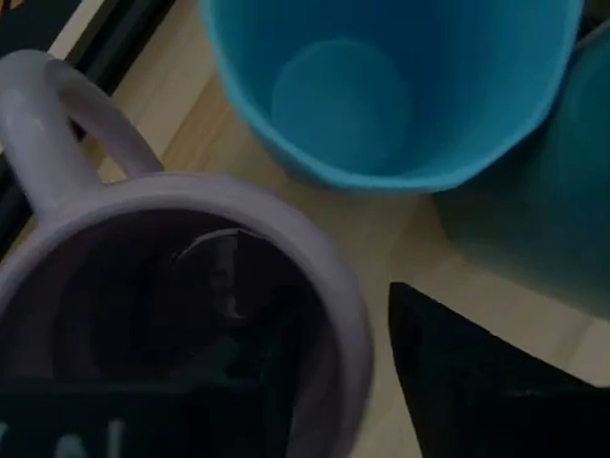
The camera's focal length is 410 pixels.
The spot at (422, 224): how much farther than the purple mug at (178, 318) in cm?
Approx. 3.4 cm.
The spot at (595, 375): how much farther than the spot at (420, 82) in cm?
Approx. 7.4 cm.
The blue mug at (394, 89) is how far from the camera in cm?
Approx. 17.6 cm.
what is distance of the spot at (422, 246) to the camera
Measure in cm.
Approx. 18.1 cm.
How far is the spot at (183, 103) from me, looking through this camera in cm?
Approx. 19.3 cm.
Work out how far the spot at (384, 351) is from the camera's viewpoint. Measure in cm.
Approx. 18.1 cm.
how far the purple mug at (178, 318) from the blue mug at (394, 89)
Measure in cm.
Approx. 12.7 cm.
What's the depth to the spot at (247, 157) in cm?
Approx. 18.8 cm.
